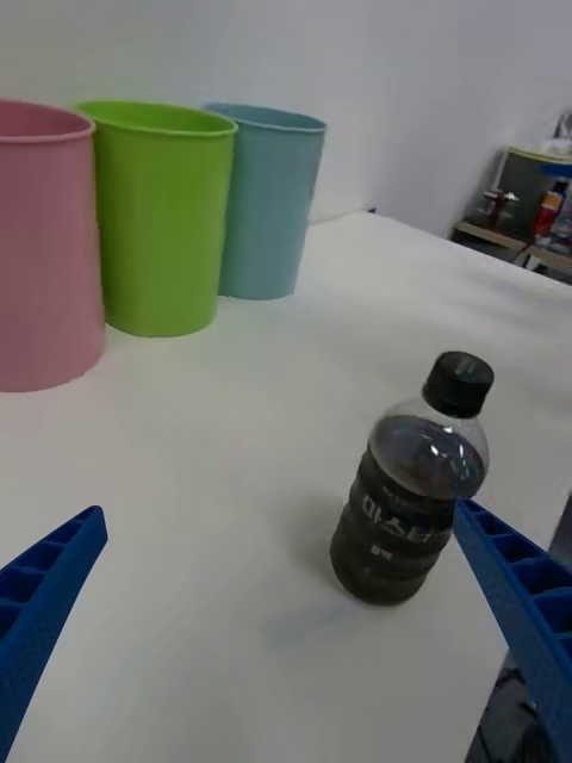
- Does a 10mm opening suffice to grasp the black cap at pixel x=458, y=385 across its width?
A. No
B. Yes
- A. No
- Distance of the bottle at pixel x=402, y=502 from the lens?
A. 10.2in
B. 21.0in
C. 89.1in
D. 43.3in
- A. 10.2in
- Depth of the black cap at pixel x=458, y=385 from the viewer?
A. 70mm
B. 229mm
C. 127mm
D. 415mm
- B. 229mm
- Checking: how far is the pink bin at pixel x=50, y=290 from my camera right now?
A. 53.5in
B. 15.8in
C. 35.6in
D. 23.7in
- B. 15.8in
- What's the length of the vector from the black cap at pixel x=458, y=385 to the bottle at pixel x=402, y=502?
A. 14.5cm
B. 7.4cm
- B. 7.4cm
